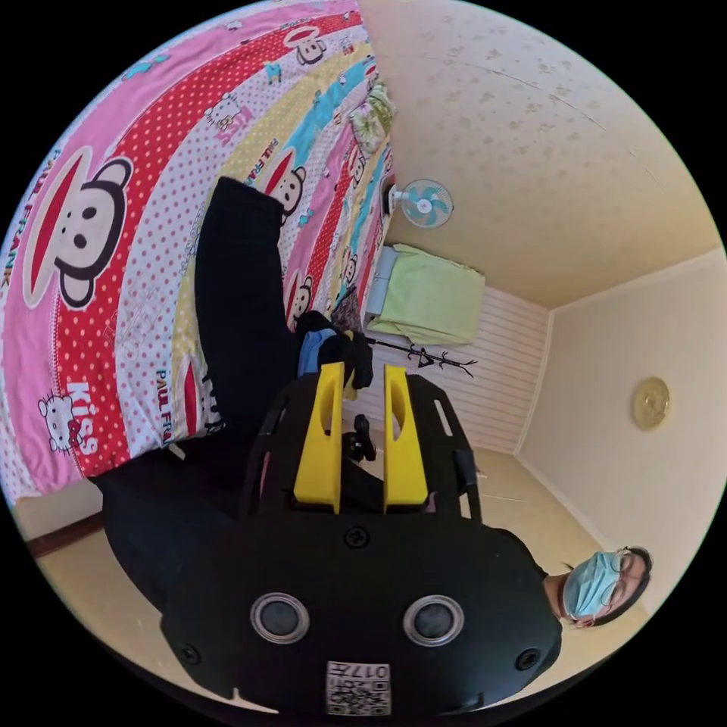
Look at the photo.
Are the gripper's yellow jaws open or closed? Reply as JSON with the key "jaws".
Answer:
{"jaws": "open"}
Please tell me the depth of pixel (531, 379) as seen from the camera. Reply in plain English.
Answer:
Seen from the camera, pixel (531, 379) lies at a depth of 2.36m.
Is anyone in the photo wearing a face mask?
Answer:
Yes, a light blue one.
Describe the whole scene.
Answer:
This is a wide fisheye view of a room with pale walls, turned on its side. A colourful bedspread printed with cartoon monkeys and cats fills the left, with a small fan, a light green cloth and a black stand beyond it. A black device with yellow jaws is in the foreground, and a person in dark clothes and a mask is behind it.
How far apart, point to point, are the fan at pixel (422, 203) and pixel (432, 261)? Reply in plain English.
Answer:
Measured in 3D, the distance from the fan at pixel (422, 203) to pixel (432, 261) is 1.05m.
Determine whether the fan at pixel (422, 203) is located at a distance greater than 2m from the camera.
Answer:
no
